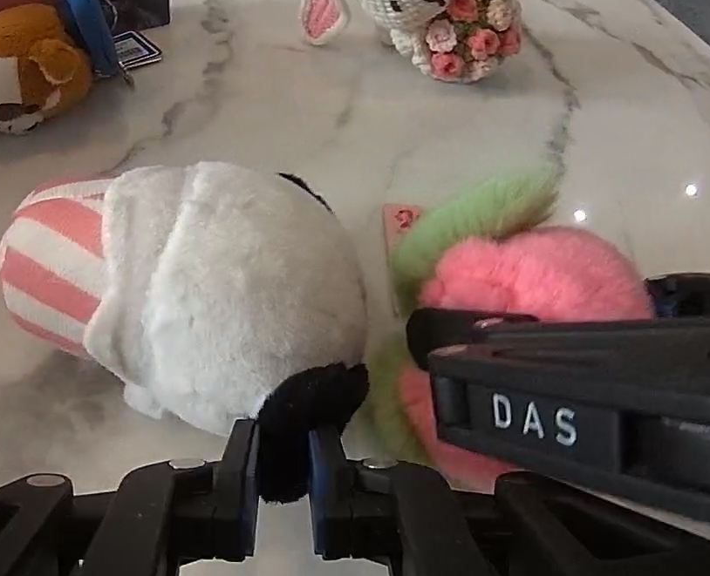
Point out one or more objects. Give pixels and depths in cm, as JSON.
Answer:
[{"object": "marble table", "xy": [462, 136], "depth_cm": 32.1}, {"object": "peach plush", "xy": [532, 275], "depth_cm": 16.8}, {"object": "white plush panda", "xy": [218, 293], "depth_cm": 15.0}]

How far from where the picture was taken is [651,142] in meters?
0.350

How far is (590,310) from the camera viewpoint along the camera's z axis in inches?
6.36

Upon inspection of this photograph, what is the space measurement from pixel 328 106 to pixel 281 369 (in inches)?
8.16

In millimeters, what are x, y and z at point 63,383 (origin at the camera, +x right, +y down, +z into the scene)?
(-98, 33, 204)

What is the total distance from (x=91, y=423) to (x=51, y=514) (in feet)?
0.403

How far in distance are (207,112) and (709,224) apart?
0.877ft

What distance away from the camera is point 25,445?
7.40 inches

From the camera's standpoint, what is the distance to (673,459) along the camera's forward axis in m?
0.086

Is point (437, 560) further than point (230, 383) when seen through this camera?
No

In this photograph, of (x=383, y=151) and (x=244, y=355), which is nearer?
(x=244, y=355)

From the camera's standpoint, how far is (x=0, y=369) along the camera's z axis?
0.203m

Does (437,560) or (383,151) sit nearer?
(437,560)

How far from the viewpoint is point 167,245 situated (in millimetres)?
159

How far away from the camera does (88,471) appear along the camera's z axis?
187 millimetres

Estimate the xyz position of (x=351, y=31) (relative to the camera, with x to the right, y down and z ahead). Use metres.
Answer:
(0.000, -0.155, 0.375)

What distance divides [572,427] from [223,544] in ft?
0.196

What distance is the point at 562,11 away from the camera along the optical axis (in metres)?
0.449
